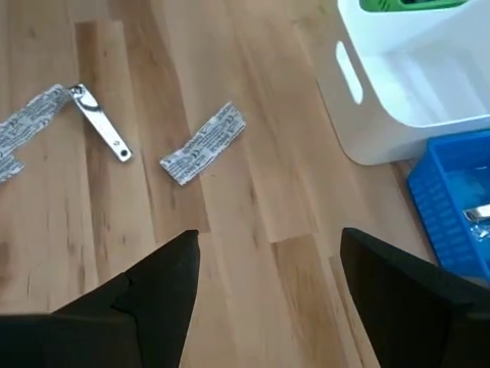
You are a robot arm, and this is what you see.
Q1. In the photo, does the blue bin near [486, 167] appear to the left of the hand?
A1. No.

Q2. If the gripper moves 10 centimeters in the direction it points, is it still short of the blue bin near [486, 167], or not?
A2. Yes.

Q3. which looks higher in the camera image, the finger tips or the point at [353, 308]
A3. The finger tips.

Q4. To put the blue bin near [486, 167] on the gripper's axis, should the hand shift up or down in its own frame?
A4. Down.

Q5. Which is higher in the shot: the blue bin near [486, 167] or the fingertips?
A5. The blue bin near [486, 167].

